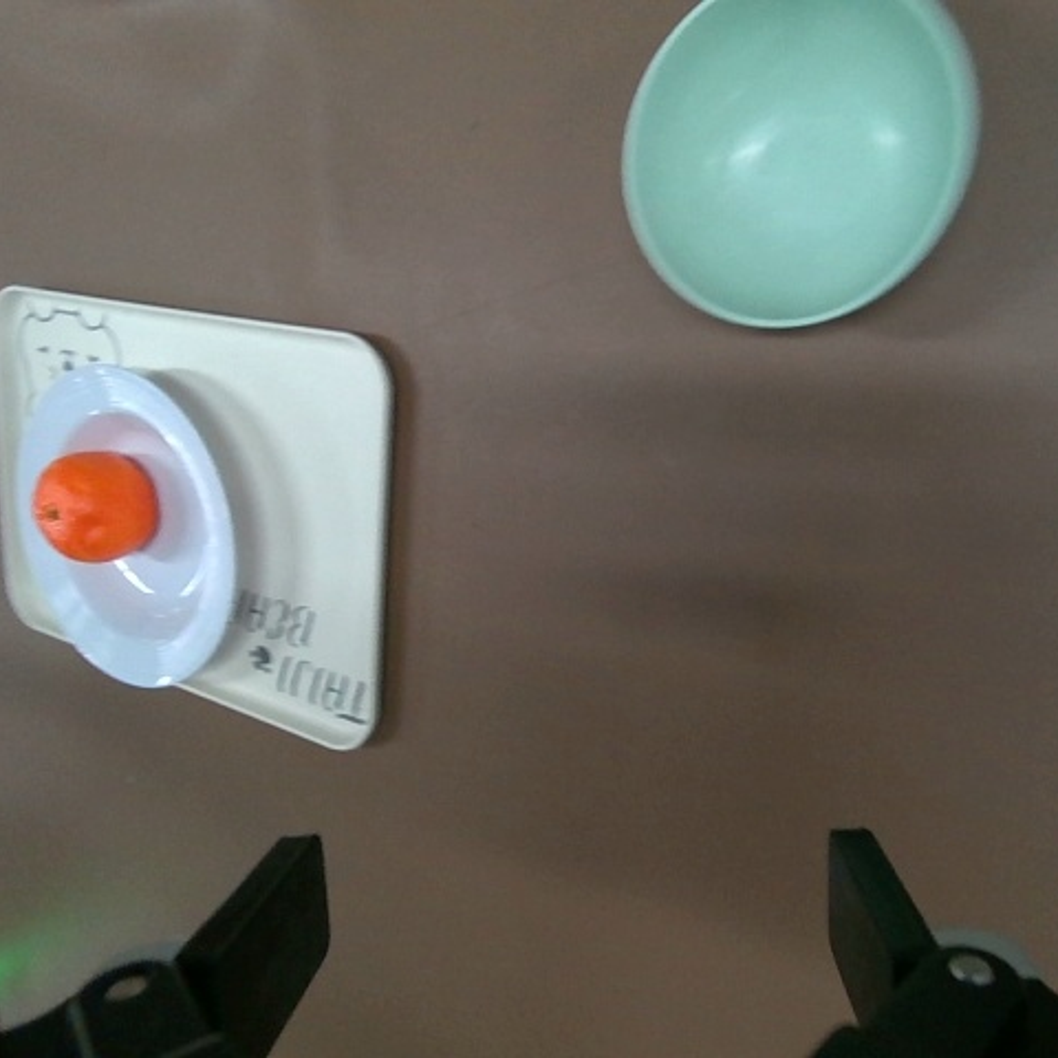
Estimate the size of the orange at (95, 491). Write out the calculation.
True span ≈ 7.2 cm
Opposite edges: (95, 452), (95, 560)
Span in the image = 560 - 452 = 108 px
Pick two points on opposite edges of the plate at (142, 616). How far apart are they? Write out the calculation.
True span ≈ 23.5 cm
Opposite edges: (74, 372), (177, 681)
Span in the image = √((177 - 74)² + (681 - 372)²) = 326 px
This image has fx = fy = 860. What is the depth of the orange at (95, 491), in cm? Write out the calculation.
Depth = focal length · true span / span in the image = 860 · 7.2 / 108 = 57.3 cm
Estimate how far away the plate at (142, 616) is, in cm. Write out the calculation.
Depth = focal length · true span / span in the image = 860 · 23.5 / 326 = 62.0 cm
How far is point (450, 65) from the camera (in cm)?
44.2
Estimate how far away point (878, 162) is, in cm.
34.8
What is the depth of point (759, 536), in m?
0.412
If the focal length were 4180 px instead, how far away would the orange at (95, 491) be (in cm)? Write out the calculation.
Depth = focal length · true span / span in the image = 4180 · 7.2 / 108 = 278.7 cm
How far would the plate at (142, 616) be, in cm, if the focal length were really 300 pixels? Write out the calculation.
Depth = focal length · true span / span in the image = 300 · 23.5 / 326 = 21.6 cm
